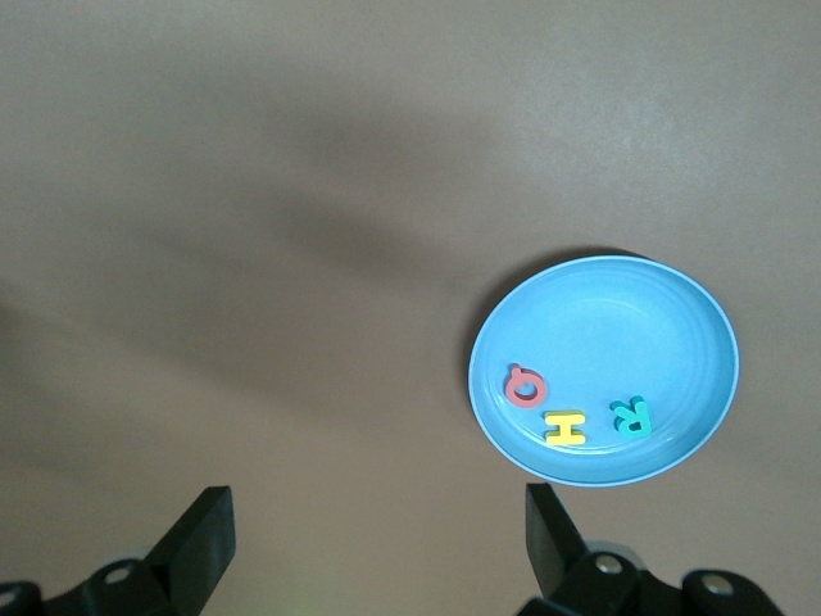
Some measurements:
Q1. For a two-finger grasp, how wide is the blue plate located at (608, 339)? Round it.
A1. ~8 inches

